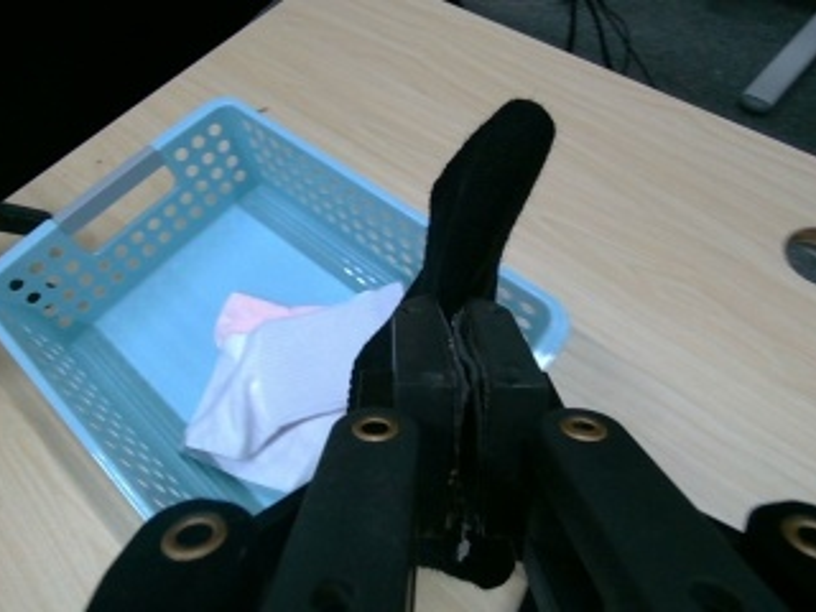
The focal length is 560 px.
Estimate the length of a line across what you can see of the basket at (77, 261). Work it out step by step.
True span ≈ 20.8 cm
Edge pixels: (73, 429), (374, 189)
Span in the image = √((374 − 73)² + (429 − 189)²) = 385 px
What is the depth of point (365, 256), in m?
0.40
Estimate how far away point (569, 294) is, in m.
0.38
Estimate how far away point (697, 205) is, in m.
0.40
